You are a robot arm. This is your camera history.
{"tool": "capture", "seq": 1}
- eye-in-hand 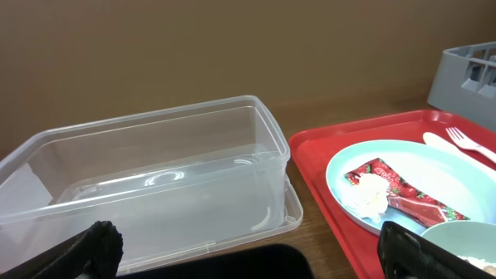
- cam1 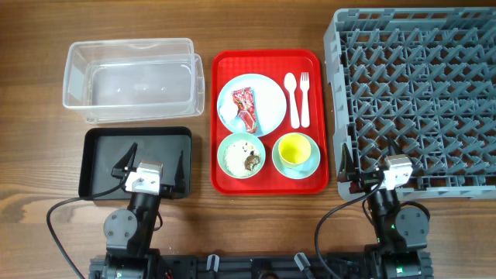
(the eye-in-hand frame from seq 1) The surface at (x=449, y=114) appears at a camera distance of 17.8 inches.
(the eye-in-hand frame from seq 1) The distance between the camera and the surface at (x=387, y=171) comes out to 13.7 inches.
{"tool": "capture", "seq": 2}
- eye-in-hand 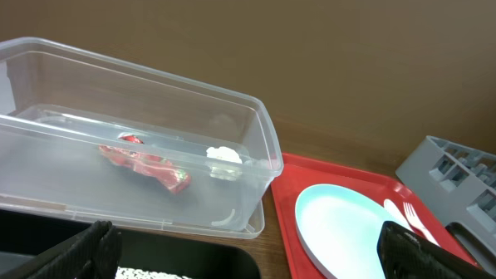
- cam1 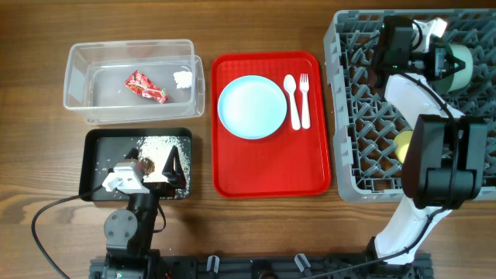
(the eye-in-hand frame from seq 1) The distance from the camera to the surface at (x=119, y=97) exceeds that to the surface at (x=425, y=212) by 10.9 inches.
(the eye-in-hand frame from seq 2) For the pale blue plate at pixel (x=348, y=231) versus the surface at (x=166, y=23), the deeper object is the surface at (x=166, y=23).
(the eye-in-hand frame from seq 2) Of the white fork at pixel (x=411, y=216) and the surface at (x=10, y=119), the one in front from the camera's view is the surface at (x=10, y=119).
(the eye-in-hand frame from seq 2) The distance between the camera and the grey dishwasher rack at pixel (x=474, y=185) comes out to 16.9 inches.
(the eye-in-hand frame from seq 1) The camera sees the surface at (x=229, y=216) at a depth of 10.8 inches.
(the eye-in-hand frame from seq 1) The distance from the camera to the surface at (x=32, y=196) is 13.0 inches.
